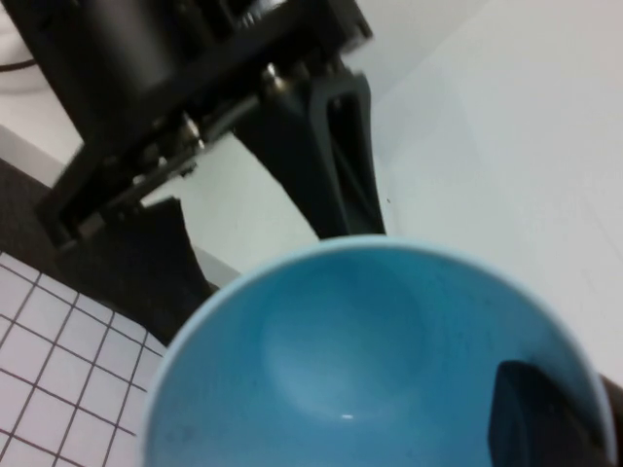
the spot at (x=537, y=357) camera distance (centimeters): 11
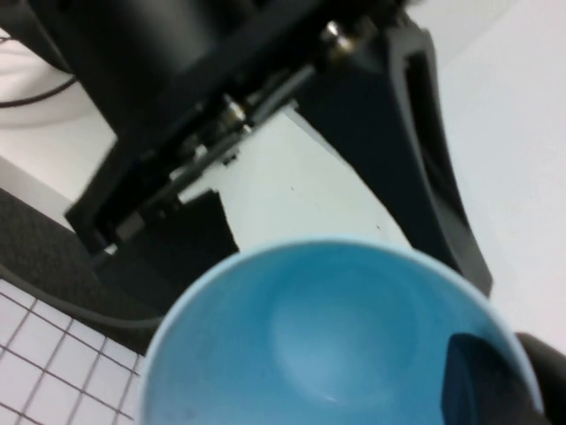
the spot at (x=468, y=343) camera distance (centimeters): 10
